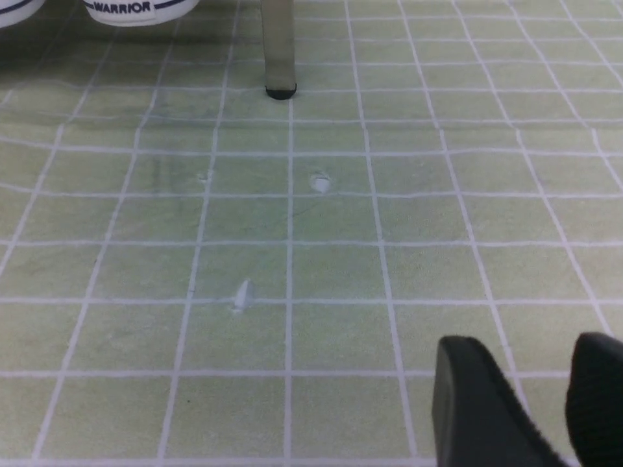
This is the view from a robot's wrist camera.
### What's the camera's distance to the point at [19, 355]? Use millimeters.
259

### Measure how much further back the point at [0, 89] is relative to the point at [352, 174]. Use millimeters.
64

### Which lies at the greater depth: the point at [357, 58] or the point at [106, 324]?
point at [357, 58]

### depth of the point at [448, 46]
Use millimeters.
482

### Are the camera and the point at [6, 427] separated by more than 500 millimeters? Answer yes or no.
no

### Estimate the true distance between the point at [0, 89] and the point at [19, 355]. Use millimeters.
250

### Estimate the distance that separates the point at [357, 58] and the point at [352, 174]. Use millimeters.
149

